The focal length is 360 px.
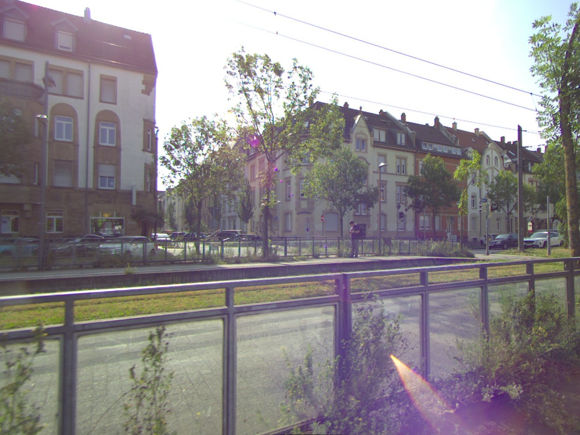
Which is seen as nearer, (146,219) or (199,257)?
(199,257)

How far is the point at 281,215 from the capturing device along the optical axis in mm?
43063

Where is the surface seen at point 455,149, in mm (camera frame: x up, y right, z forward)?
(9676, 24759, 51970)

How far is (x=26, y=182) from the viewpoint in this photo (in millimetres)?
27367

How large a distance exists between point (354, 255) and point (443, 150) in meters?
40.3

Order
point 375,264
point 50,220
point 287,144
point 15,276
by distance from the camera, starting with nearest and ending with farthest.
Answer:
1. point 15,276
2. point 375,264
3. point 287,144
4. point 50,220

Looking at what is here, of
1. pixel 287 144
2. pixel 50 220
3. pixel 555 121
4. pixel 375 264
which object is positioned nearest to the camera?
pixel 555 121

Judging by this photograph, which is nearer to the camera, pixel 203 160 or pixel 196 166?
pixel 203 160

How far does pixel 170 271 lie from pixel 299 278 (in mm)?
3819

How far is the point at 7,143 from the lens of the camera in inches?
745

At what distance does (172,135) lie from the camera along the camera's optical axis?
2348 cm

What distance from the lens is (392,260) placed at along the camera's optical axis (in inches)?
580

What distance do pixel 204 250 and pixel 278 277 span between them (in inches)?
163

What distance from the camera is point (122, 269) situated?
33.5 feet

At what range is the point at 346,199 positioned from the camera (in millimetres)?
30628

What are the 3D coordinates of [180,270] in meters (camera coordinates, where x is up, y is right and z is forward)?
(-1.51, -3.25, 10.82)

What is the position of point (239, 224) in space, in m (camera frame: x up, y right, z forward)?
(-1.17, -7.89, 57.02)

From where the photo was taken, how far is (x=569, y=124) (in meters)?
4.86

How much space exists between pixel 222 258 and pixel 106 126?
75.0 ft

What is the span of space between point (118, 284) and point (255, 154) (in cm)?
4185

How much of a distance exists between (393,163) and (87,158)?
33721mm

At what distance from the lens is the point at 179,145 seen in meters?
23.2
